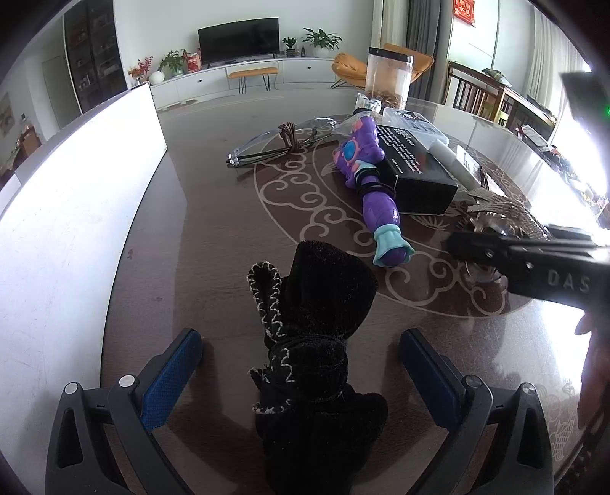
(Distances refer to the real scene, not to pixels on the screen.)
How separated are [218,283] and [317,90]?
1.494 ft

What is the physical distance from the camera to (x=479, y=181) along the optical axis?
139mm

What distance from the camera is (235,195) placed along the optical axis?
181 millimetres

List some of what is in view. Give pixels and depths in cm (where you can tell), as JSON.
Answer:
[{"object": "bow", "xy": [503, 209]}, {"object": "clear jar", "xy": [388, 79]}, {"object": "white panel", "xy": [76, 209]}, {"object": "dark table", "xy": [214, 228], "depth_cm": 16.1}]

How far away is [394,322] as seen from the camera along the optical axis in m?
0.118

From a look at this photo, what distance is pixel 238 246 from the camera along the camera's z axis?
0.151 meters

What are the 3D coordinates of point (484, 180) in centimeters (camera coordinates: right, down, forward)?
(15.4, -7.0, 14.3)

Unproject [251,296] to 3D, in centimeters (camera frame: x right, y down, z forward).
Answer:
(-2.7, 1.8, 12.9)

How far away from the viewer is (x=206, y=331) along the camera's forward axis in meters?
0.117

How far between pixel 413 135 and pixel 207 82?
3156mm

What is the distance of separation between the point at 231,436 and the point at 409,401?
0.087 m

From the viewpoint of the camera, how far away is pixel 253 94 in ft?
1.261

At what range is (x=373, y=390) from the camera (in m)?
0.099

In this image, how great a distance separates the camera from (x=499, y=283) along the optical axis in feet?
0.424

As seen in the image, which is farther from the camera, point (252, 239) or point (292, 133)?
point (292, 133)

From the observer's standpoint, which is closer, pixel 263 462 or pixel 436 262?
pixel 263 462

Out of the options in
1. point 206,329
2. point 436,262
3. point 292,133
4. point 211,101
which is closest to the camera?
point 206,329

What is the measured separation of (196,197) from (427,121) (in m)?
0.266
